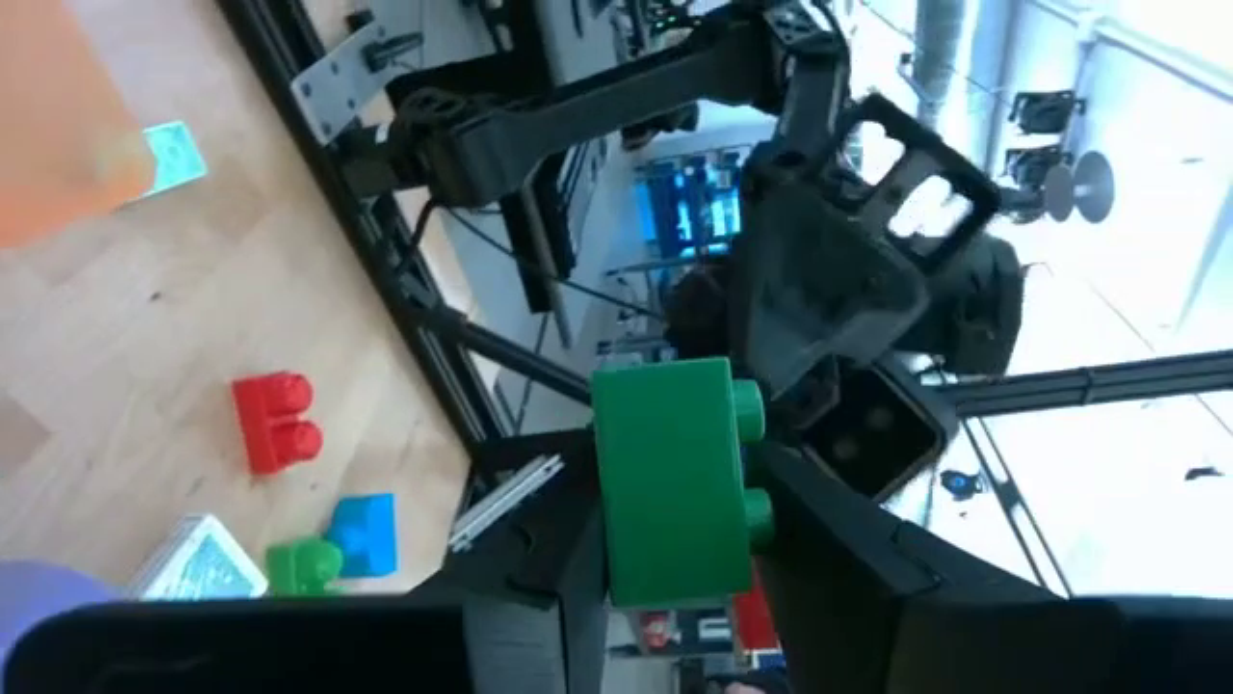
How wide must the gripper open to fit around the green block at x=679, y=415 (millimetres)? 20
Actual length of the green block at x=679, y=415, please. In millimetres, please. 32
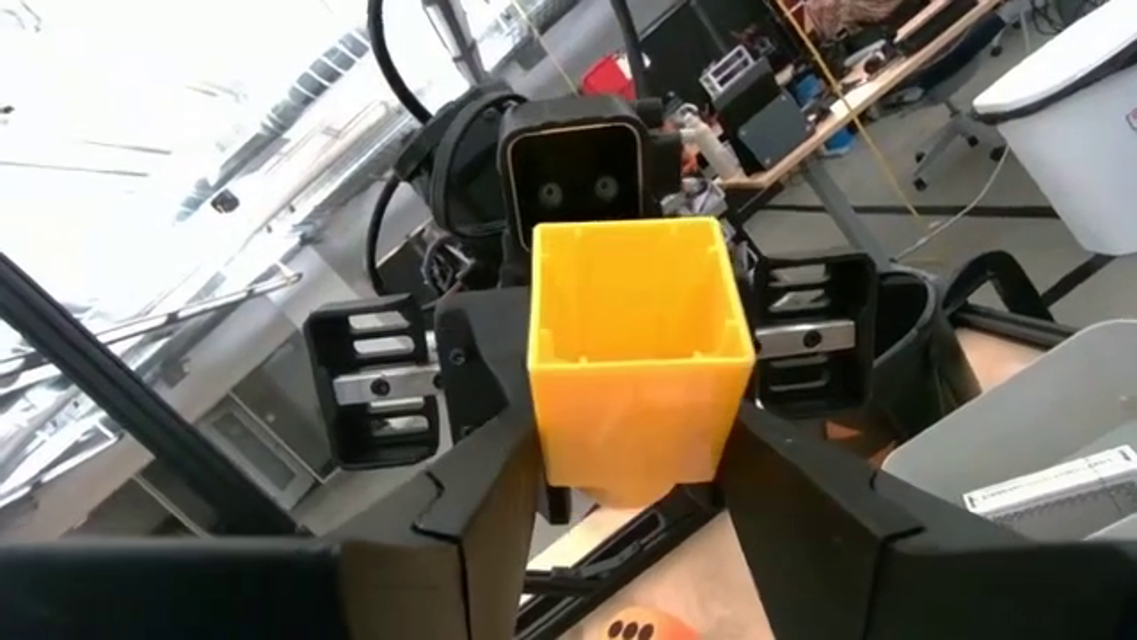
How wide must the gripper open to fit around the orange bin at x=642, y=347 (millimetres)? 33
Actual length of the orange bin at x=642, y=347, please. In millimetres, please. 57
